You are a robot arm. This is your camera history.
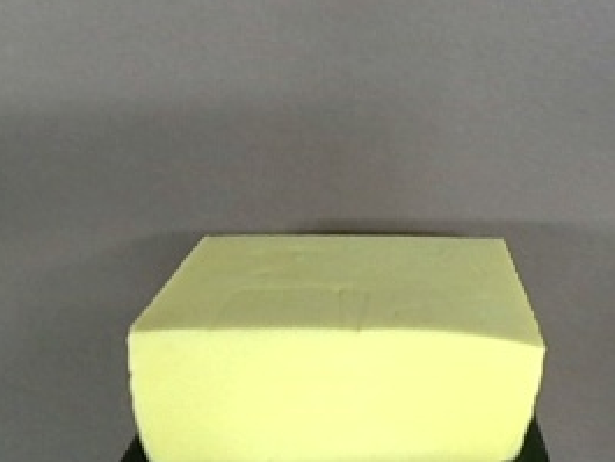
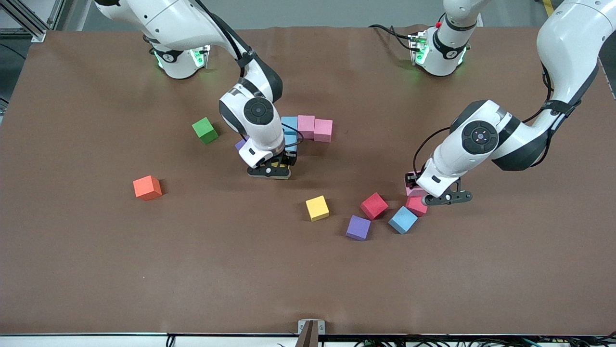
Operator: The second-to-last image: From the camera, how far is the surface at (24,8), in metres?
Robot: 0.213
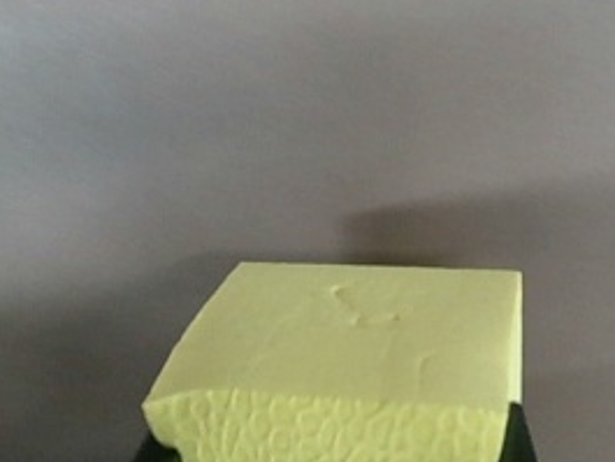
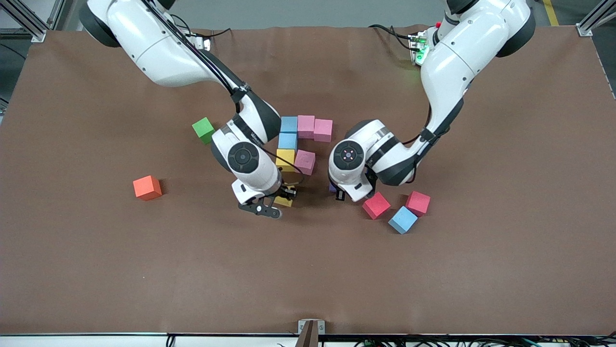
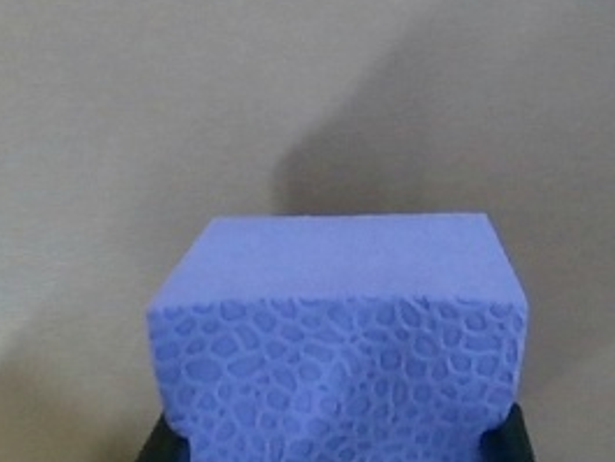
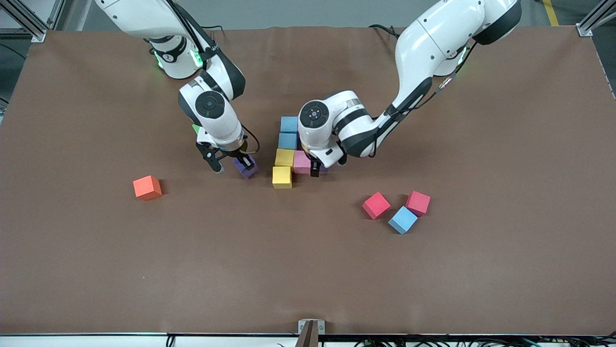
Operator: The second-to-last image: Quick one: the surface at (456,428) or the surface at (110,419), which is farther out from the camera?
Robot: surface at (110,419)
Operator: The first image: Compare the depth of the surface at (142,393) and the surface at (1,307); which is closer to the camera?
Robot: surface at (142,393)
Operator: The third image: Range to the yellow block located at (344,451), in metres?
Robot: 0.135
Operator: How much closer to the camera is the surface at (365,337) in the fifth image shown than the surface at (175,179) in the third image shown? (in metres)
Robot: 0.091
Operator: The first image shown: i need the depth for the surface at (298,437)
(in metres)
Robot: 0.133
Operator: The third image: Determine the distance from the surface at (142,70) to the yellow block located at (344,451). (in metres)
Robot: 0.124
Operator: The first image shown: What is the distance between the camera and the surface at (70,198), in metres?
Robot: 0.223
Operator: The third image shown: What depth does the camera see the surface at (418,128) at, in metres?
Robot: 0.216
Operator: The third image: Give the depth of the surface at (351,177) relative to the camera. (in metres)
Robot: 0.223
